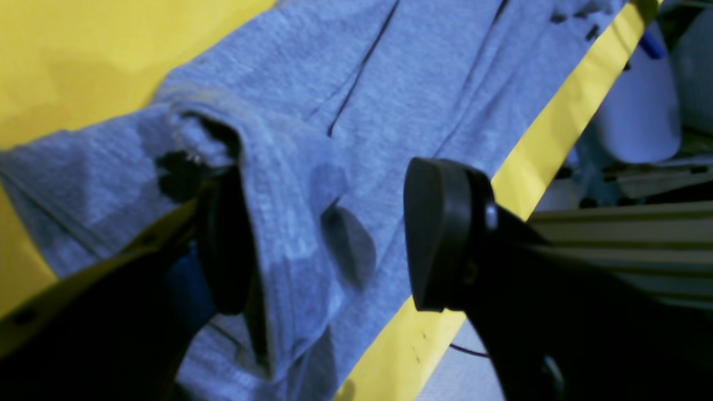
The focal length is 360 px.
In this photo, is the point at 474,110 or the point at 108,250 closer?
the point at 108,250

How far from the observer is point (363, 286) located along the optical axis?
18.9 centimetres

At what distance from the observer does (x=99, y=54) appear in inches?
5.83

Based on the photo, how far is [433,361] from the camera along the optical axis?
0.224m

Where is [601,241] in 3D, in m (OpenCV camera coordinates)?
(0.214, 0.036, 0.323)

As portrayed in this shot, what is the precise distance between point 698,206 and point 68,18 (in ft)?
1.369

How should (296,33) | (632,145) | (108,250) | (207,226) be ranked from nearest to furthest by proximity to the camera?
(207,226)
(108,250)
(296,33)
(632,145)

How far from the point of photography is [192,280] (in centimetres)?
8.1

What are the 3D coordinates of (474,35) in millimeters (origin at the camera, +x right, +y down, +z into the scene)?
(84, -118, 262)

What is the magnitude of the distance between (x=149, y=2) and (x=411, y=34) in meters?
0.150

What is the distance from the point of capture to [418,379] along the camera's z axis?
21.7cm

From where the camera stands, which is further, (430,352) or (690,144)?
(690,144)

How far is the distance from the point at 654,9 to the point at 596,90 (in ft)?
0.691

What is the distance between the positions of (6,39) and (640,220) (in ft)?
1.388

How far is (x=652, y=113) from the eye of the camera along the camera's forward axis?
106.3cm

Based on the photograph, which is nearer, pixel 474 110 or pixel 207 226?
pixel 207 226

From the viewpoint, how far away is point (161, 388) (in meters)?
0.074

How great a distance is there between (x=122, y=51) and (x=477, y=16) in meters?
0.233

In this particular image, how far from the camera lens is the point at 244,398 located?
129 millimetres

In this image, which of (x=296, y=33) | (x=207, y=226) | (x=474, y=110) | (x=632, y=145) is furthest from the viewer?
(x=632, y=145)

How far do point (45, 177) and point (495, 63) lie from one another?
276 mm

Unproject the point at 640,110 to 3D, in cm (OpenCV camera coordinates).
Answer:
(79.0, -24.9, 103.2)

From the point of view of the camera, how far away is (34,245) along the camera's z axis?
13.0 centimetres
